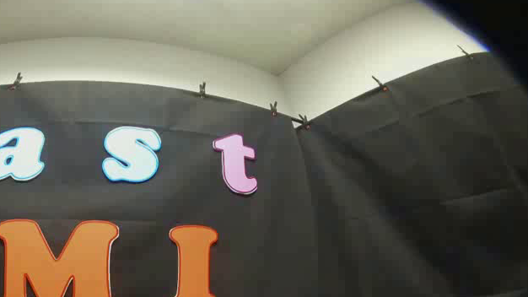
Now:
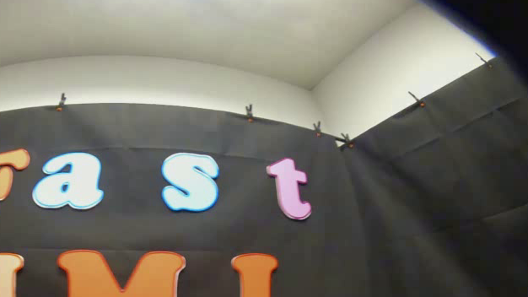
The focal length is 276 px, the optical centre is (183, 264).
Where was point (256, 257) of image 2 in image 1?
[195, 229]
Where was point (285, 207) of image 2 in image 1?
[230, 182]
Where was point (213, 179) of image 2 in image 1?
[155, 151]
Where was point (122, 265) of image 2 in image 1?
[57, 234]
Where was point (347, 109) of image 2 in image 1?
[311, 93]
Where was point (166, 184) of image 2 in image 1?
[107, 156]
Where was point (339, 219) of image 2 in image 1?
[288, 196]
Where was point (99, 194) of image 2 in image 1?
[40, 166]
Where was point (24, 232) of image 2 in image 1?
out of view
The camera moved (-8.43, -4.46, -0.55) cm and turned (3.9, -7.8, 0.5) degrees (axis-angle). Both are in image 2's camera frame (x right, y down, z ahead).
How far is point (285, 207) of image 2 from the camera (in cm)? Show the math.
In image 1: (230, 182)
Lens distortion: too large to triangulate
Estimated depth ≈ 98.5 cm
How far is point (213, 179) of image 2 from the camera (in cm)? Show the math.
In image 1: (155, 151)
Lens distortion: too large to triangulate
Estimated depth ≈ 95.0 cm
